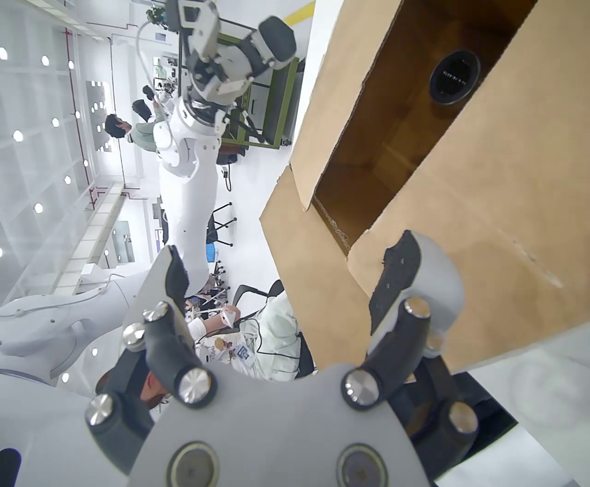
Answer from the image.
Relative to the camera, the spot at (210, 110) sits at a depth of 1.0 ft.
Looking at the spot at (263, 203) and the spot at (111, 104), the camera sits closer to the spot at (263, 203).
The distance between the camera and the spot at (411, 201) comes out to 0.5 ft.
